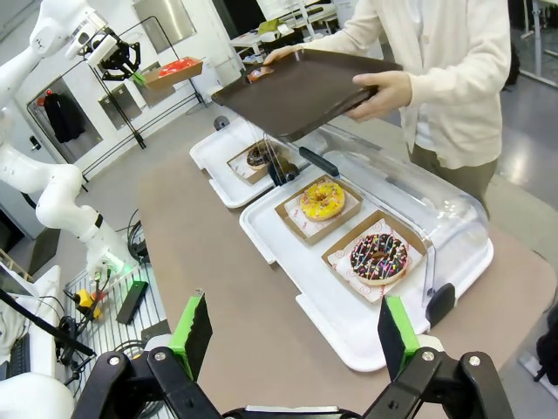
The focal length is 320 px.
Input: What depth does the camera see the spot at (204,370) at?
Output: Around 50.0 cm
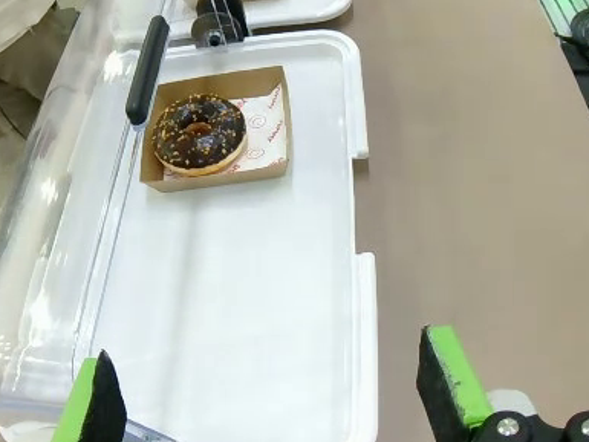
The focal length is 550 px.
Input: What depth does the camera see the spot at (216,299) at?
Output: Around 45.5 cm
